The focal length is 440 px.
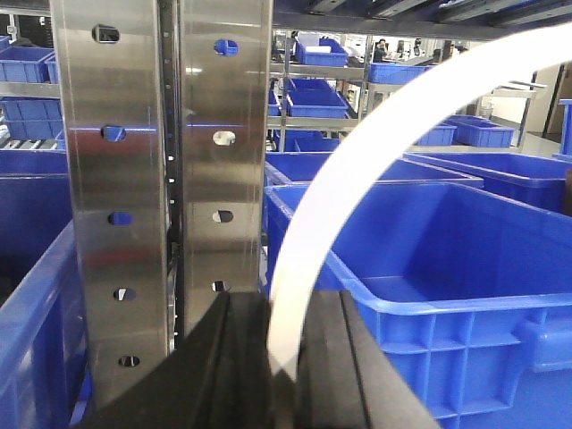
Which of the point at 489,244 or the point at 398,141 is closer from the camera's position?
the point at 398,141

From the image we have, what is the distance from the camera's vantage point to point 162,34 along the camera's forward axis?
0.236 meters

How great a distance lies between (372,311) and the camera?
0.897ft

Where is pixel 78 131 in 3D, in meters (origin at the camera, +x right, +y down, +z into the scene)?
(-0.100, -0.032, 0.224)

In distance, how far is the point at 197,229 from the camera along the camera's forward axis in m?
0.260

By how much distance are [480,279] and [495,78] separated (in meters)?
0.603

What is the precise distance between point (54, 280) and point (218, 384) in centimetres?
20.7

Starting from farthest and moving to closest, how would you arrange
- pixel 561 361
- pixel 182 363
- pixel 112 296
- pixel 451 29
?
pixel 451 29 → pixel 561 361 → pixel 112 296 → pixel 182 363

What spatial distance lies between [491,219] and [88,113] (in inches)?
21.61

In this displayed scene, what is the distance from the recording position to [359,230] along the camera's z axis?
70.1 cm

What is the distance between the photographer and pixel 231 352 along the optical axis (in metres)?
0.090

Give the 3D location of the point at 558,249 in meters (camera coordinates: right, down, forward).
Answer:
(0.315, 0.062, 0.499)

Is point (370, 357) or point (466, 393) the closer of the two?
point (370, 357)

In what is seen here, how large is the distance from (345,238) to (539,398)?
405mm

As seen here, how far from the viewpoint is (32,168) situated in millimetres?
793

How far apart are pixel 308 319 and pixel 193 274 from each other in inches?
7.21

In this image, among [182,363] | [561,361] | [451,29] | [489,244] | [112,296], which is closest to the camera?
[182,363]

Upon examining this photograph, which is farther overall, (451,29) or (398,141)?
(451,29)

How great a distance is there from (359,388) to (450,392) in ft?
0.851

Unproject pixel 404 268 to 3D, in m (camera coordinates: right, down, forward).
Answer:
(0.211, 0.122, 0.731)

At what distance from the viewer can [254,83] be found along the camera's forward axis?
0.239m

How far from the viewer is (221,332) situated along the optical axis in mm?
94

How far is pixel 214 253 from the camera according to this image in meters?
0.267
